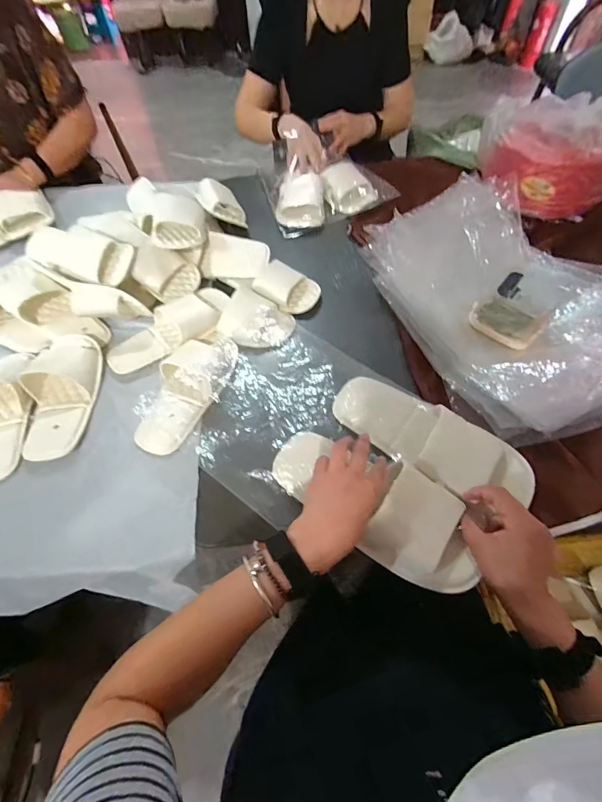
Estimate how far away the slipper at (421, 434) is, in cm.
50.5
